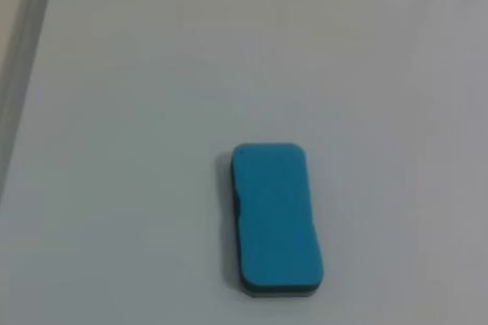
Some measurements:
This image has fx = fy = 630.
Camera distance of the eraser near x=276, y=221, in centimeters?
It's about 35.0 centimeters away.
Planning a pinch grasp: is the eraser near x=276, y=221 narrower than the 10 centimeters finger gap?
Yes
